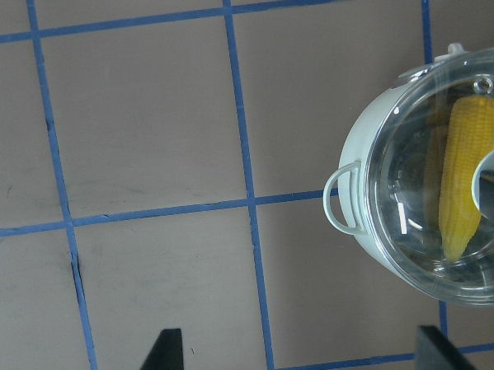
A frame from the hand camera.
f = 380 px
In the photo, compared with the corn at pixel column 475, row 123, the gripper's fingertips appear lower.
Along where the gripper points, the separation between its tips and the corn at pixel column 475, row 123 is 24cm.
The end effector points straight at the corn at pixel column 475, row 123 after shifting 20cm to the right and 11cm up.
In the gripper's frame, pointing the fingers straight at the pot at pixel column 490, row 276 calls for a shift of 22cm to the right and 5cm down.
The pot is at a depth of 40cm.
